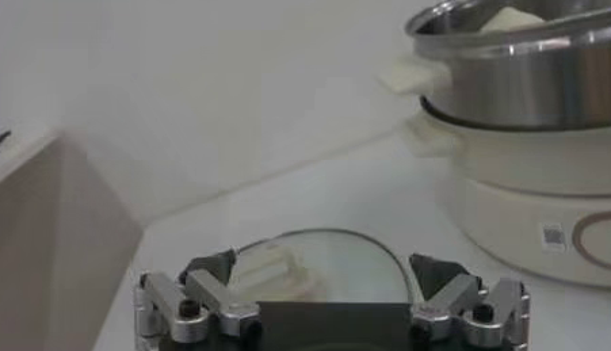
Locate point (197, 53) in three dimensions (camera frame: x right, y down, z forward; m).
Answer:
(-0.164, -0.185, 0.664)

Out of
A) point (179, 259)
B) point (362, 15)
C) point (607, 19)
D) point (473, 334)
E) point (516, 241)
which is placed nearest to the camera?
point (473, 334)

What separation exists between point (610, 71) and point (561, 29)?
0.038 metres

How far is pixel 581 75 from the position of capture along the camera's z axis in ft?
0.880

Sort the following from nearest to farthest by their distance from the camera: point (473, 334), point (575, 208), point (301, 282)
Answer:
point (473, 334) < point (575, 208) < point (301, 282)

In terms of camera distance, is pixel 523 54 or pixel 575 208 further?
pixel 575 208

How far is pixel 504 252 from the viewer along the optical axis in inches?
15.38

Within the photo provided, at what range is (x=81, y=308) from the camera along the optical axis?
82.1 cm

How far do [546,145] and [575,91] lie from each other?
4.3cm

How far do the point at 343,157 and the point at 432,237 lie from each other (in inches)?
10.70

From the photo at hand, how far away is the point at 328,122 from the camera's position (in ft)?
2.406

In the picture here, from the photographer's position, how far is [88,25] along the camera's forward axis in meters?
0.632

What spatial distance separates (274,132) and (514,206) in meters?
0.444

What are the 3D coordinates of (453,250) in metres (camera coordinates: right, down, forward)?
(0.148, 0.074, 0.451)

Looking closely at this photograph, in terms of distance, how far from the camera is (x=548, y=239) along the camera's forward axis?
1.131 feet

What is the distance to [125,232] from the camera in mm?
771

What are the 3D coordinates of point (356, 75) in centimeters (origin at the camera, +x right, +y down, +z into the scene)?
(8.2, -16.1, 70.5)

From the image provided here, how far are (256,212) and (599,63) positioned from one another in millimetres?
486

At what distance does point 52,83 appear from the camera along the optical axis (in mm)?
658

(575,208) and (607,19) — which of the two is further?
(575,208)

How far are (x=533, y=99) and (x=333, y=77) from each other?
437 millimetres

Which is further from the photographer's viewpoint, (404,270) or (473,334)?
(404,270)

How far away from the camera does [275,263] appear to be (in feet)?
1.409
